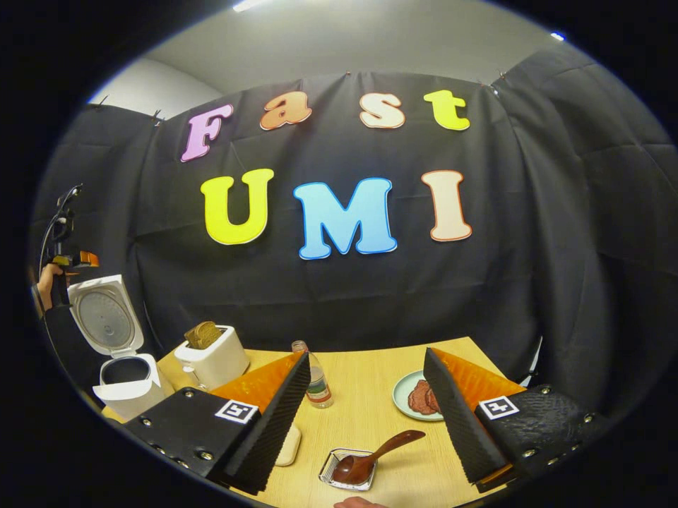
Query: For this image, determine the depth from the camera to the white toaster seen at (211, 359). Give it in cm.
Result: 45.3
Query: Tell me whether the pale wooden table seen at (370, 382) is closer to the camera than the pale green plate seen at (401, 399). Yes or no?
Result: no
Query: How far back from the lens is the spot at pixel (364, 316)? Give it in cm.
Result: 77.7
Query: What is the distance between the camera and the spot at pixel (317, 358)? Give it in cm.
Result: 65.1
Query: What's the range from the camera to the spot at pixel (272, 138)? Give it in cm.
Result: 77.5
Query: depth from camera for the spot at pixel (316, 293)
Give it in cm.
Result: 78.6
